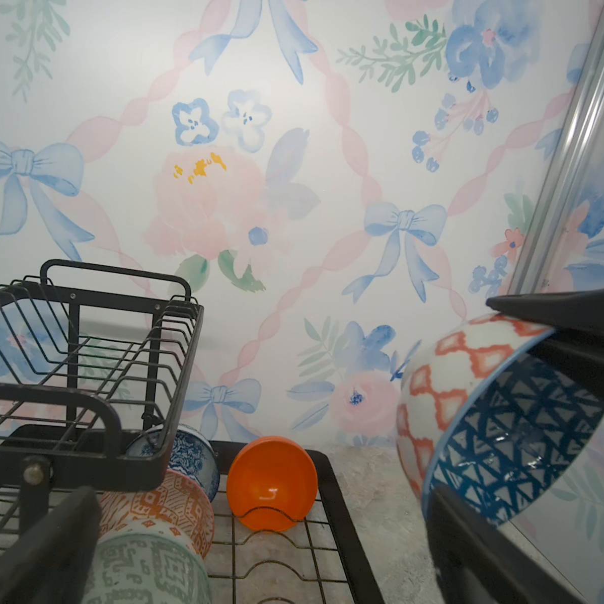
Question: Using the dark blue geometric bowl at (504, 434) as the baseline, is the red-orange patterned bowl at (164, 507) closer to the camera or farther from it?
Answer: farther

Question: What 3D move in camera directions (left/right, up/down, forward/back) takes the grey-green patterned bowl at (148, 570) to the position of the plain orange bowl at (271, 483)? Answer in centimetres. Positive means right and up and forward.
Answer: +11.6, +1.3, +12.7

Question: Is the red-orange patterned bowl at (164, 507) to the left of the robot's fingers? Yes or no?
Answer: Yes.

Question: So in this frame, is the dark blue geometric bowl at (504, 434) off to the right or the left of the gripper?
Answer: right

